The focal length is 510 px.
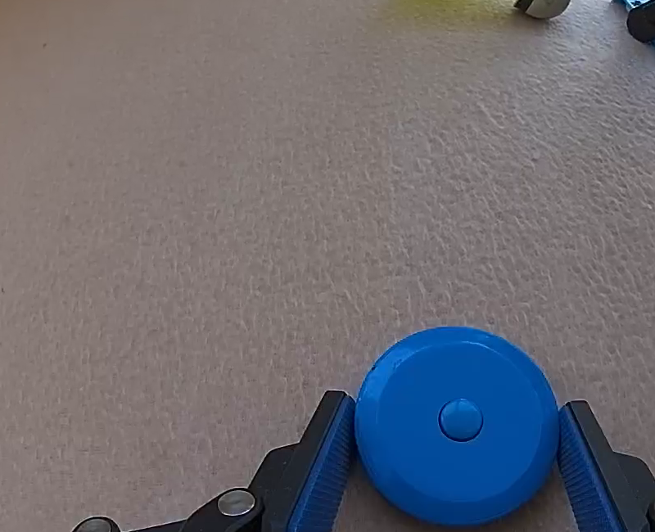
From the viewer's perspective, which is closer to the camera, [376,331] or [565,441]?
[565,441]

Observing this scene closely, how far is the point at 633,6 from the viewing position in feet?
0.68

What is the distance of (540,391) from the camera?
0.353 feet

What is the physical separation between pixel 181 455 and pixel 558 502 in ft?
0.33

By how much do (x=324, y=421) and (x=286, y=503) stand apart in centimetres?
2.8

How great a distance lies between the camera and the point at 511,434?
0.341 feet

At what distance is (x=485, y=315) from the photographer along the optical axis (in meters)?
0.14

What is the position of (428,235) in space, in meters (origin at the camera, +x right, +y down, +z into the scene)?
(0.031, -0.009, 0.151)

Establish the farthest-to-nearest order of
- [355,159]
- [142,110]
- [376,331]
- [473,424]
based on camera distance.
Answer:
[142,110]
[355,159]
[376,331]
[473,424]

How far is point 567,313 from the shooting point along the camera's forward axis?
13.4 centimetres

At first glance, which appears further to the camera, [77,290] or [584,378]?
[77,290]

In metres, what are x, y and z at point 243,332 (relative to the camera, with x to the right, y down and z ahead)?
(-0.024, 0.019, 0.142)

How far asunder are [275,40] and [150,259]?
0.371 ft

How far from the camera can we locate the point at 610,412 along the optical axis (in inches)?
4.65

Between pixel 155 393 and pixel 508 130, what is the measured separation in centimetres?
14.7

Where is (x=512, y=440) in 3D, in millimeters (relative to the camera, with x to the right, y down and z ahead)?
(40, 40, 103)

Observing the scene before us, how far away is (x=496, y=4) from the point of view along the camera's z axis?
0.21m

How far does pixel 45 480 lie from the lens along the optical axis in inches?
4.91

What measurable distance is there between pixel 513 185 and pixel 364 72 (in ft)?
0.25

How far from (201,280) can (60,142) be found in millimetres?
104

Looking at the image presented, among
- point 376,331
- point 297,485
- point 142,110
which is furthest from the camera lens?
point 142,110

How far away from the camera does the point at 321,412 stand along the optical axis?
0.11 metres

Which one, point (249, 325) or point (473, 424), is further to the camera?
point (249, 325)
